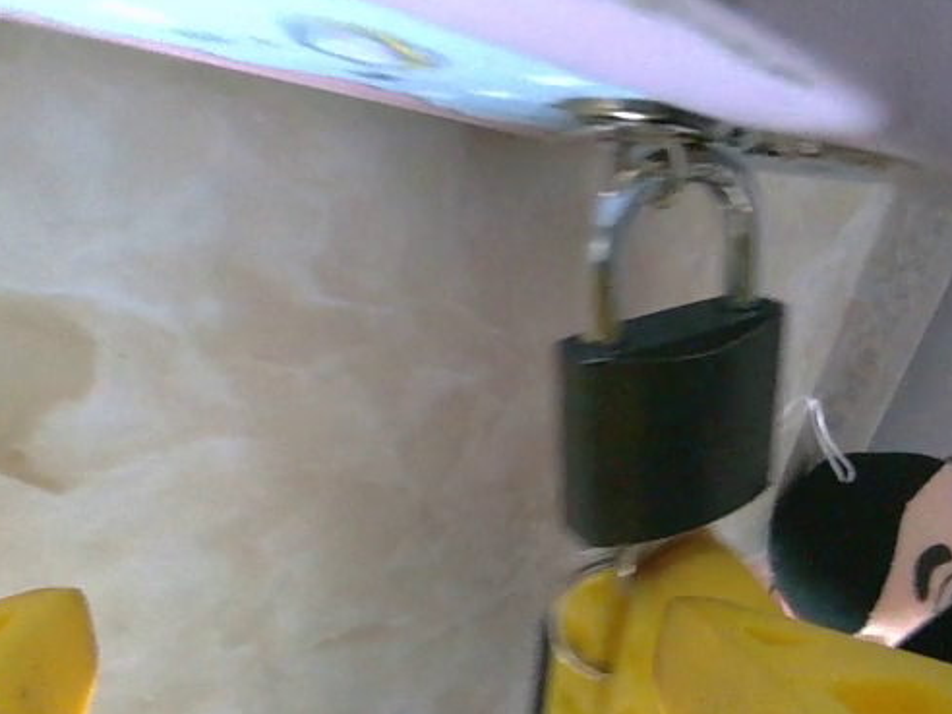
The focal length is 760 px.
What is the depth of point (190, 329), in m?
0.119
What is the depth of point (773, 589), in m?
0.418
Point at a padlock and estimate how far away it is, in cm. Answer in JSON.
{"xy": [672, 395], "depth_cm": 9.4}
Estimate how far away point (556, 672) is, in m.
0.135
